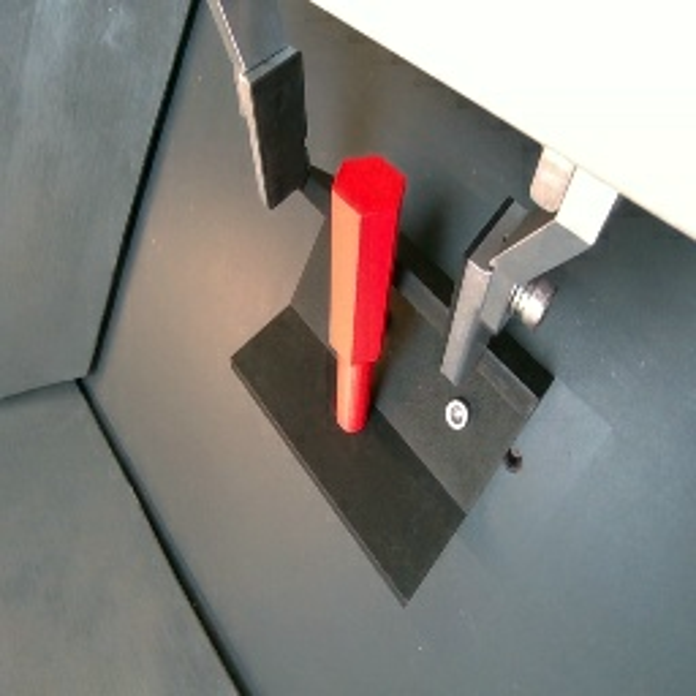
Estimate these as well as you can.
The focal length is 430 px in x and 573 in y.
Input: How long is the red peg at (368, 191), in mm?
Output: I make the red peg at (368, 191) about 91 millimetres.
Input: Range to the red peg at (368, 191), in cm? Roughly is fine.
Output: Around 12 centimetres.
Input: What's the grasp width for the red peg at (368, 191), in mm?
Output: About 18 millimetres across.
